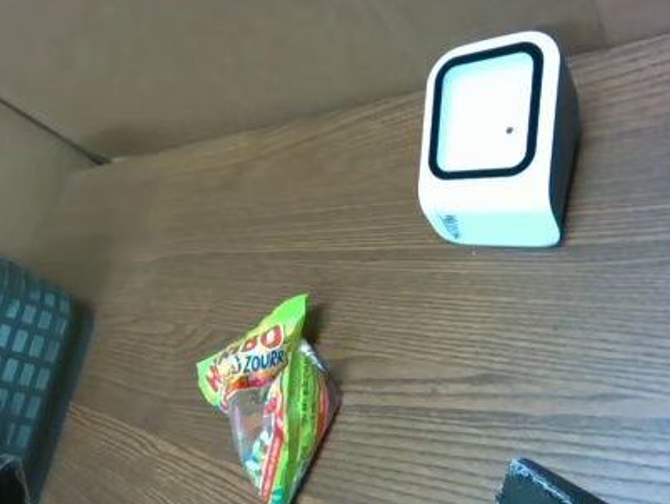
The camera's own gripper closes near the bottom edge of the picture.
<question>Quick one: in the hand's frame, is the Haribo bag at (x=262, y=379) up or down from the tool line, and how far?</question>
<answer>7.0 inches down.</answer>
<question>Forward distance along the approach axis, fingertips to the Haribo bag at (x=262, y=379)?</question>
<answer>Around 11.6 inches.</answer>
